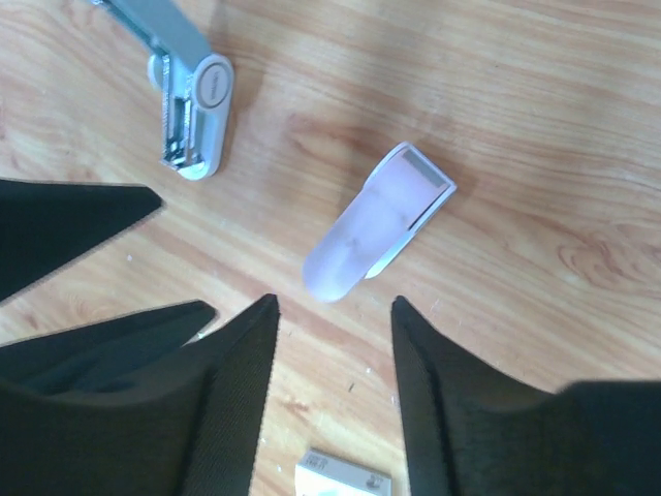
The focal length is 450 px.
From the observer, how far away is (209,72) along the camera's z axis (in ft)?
0.645

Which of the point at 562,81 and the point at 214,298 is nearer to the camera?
the point at 562,81

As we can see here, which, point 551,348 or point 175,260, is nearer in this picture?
point 551,348

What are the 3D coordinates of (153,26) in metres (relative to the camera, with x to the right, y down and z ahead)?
(-0.065, -0.082, 0.165)

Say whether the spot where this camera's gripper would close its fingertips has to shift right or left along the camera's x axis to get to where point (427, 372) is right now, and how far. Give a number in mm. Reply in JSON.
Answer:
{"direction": "right", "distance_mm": 17}

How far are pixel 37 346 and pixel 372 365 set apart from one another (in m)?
0.152

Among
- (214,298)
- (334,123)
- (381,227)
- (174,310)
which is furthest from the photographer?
(214,298)

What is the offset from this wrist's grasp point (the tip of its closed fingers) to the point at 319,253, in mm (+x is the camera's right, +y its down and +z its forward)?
(-5, -16, 25)

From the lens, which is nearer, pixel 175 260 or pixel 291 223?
pixel 291 223

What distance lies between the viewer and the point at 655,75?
0.137 m

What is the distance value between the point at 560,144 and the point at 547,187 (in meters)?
0.016

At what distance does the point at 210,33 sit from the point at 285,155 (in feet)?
0.222

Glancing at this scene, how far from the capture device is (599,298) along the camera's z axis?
167 mm

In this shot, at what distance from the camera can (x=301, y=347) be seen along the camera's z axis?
0.249 metres

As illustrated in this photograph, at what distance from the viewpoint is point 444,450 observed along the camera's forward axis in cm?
6.7

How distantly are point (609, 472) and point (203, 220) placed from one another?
0.242m

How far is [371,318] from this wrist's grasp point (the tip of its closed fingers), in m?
0.076

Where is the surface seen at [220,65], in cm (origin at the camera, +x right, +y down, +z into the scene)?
(-4.9, -8.2, 20.1)

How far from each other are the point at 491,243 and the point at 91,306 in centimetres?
29.2

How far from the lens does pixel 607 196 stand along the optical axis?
15.5 cm

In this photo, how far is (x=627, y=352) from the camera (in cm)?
16.8

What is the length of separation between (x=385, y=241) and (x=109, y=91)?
19.2 centimetres

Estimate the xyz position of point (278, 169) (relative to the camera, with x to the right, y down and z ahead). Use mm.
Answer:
(-25, -38, 218)

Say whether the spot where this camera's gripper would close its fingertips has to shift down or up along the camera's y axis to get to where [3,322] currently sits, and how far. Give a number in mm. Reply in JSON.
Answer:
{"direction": "down", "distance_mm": 49}

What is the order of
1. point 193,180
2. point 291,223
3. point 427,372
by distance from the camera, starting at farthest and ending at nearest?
point 193,180
point 291,223
point 427,372

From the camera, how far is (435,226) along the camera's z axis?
0.189 metres

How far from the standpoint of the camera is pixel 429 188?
0.522 ft
